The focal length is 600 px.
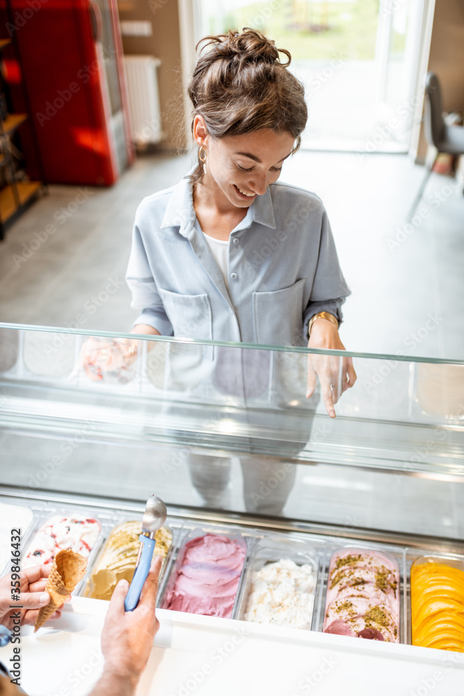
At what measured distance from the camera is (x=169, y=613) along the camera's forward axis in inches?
47.4

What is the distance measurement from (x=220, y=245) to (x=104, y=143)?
15.0ft

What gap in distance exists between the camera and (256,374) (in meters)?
1.37

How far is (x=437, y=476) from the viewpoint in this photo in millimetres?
1312

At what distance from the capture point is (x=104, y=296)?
4.28 meters

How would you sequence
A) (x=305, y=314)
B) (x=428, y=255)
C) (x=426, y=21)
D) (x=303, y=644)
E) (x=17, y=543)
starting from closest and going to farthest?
(x=303, y=644), (x=17, y=543), (x=305, y=314), (x=428, y=255), (x=426, y=21)

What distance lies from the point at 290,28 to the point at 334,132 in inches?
102

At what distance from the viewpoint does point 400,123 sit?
6324 mm

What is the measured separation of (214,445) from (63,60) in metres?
4.91

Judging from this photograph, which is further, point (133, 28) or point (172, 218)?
point (133, 28)

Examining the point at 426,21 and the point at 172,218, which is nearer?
the point at 172,218

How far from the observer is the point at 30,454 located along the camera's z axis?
285 cm

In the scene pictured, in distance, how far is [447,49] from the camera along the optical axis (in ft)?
18.2

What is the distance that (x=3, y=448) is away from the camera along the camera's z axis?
2.86 metres

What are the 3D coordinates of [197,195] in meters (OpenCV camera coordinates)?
(-0.09, -0.39, 1.53)

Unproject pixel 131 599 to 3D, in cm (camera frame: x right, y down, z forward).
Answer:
(-19, 47, 111)

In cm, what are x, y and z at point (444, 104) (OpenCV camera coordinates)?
(209, -240, 587)

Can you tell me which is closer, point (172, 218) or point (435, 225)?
point (172, 218)

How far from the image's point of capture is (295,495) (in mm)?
2572

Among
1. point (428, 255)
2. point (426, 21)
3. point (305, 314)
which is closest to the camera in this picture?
point (305, 314)

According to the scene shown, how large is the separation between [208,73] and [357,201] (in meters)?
4.43

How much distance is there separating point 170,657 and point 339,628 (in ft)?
1.49

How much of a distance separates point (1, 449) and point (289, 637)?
208 cm
